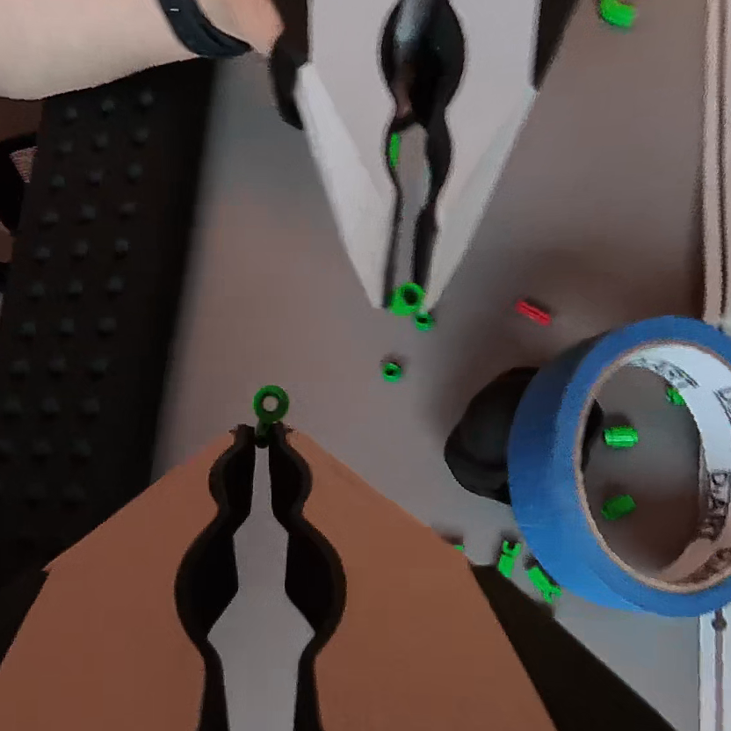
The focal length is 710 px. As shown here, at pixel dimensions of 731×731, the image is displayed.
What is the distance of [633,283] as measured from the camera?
12.85 inches

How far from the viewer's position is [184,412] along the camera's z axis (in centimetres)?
33.8

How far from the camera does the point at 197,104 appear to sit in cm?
40.0

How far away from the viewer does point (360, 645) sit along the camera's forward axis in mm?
80

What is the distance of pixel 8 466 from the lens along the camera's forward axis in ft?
1.048

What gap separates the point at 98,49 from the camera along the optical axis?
36.9 centimetres

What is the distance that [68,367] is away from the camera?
33.5cm

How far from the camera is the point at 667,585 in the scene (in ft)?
0.771

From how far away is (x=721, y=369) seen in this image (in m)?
0.263
